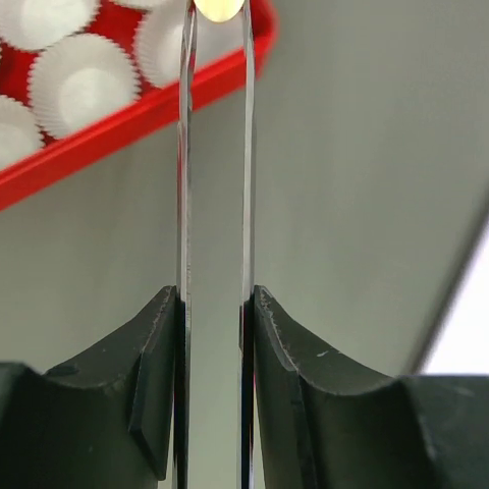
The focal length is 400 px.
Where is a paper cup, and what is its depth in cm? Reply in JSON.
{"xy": [83, 78], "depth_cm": 29.0}
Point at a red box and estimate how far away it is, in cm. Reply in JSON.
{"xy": [67, 155], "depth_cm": 25.5}
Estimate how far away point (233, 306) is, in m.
0.305
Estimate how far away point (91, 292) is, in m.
0.301
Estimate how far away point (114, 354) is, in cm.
8.4
